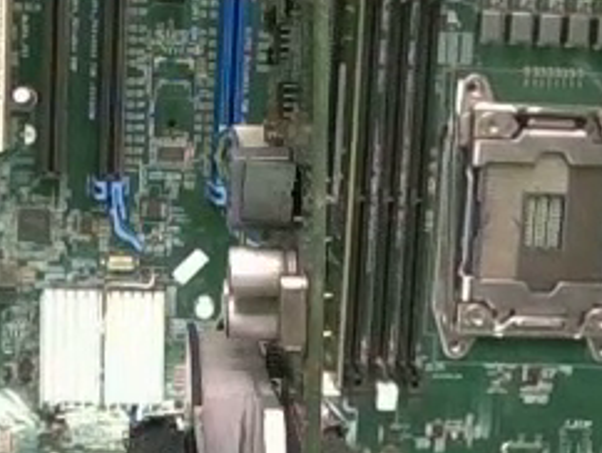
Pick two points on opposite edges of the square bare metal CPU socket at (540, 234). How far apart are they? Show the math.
True size ≈ 8.3 cm
Edges: (534, 337), (549, 109)
Size in pixels = √((549 - 534)² + (337 - 109)²) = 228 px
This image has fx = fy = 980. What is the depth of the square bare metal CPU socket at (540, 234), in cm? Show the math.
Distance = focal length × true size / size in pixels = 980 × 8.3 / 228 = 35.7 cm
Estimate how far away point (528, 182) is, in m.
0.349
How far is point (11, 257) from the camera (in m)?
0.347
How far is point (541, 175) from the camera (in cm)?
34.9
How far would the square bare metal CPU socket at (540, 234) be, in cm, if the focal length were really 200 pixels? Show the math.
Distance = focal length × true size / size in pixels = 200 × 8.3 / 228 = 7.3 cm
